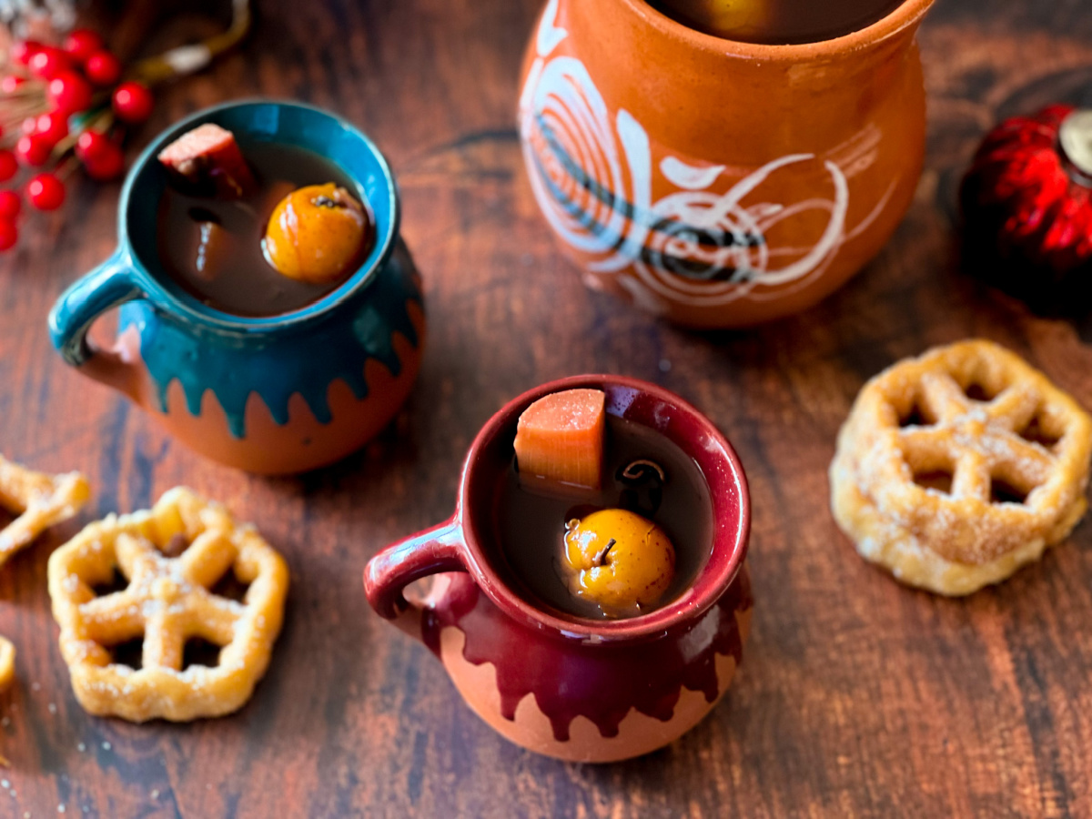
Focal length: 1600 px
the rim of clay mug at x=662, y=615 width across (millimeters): 79
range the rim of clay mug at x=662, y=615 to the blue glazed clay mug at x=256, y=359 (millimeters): 161
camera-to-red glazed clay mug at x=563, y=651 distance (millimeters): 447
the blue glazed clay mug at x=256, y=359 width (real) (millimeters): 117
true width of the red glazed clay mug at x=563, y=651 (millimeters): 108
